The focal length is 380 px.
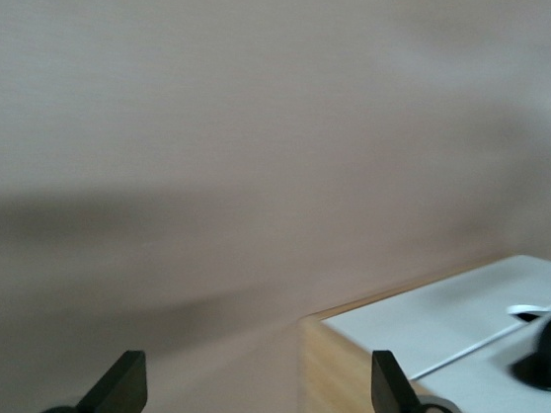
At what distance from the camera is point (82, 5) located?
0.21 meters

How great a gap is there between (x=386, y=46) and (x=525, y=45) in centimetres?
23.3

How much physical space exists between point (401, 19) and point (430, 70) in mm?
59

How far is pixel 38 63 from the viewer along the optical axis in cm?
20.3

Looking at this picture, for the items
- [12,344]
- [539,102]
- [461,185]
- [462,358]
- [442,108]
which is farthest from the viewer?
[539,102]

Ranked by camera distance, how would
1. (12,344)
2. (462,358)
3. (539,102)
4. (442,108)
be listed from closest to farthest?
(12,344), (462,358), (442,108), (539,102)

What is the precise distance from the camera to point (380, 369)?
0.13 meters

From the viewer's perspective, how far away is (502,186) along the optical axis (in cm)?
46.4

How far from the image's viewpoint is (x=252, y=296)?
296 millimetres

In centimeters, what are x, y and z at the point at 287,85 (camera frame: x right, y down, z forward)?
(0.9, -8.9, 28.3)

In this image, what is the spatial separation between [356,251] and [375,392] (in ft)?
0.70

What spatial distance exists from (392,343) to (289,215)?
0.13 m

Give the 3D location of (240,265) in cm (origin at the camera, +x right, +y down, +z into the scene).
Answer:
(-2.6, 4.4, 28.6)

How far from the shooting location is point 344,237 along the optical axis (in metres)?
0.34

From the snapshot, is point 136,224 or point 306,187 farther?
point 306,187

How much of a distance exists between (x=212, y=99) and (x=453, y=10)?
266 millimetres

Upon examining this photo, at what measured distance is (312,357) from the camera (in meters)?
0.32

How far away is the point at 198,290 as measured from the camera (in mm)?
272

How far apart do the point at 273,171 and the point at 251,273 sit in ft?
0.26

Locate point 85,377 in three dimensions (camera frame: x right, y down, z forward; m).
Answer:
(-0.120, 0.108, 0.240)

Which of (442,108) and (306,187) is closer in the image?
(306,187)

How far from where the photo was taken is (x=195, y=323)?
274 millimetres

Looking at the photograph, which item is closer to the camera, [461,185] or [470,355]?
[470,355]
